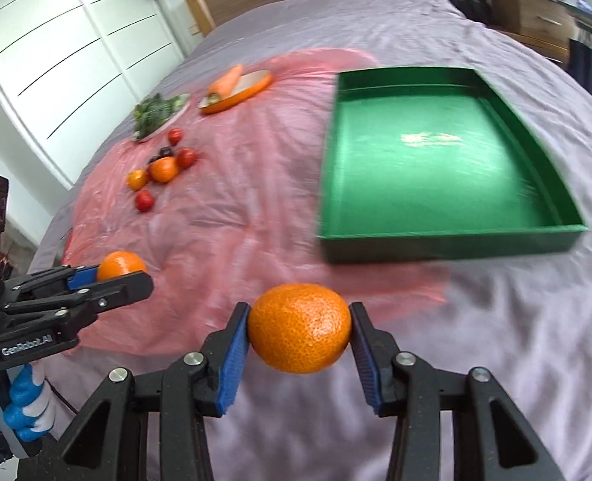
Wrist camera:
Guess how far the surface at x=417, y=34 is from the lens. Round it. Tell me briefly. -> Looks like 48 centimetres.
Can you tell how far the surface at x=125, y=366 is from the camera? Round it. Tell me briefly. -> Around 18 centimetres.
Measure the straight-line distance from the surface at x=190, y=346 to the surface at x=125, y=366. Round it. Tell me briefly. -> It's about 9 centimetres.
